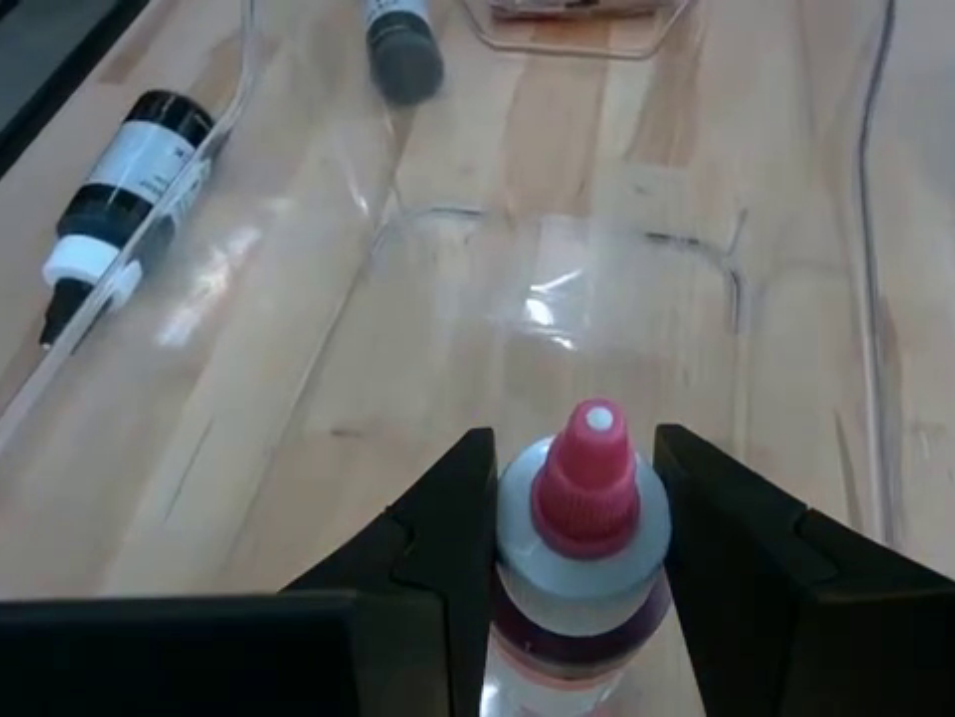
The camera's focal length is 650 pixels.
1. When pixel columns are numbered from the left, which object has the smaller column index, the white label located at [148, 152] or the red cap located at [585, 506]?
the white label
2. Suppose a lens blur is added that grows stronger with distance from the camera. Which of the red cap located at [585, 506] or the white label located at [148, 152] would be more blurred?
the white label
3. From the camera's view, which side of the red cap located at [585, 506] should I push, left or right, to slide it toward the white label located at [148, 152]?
right
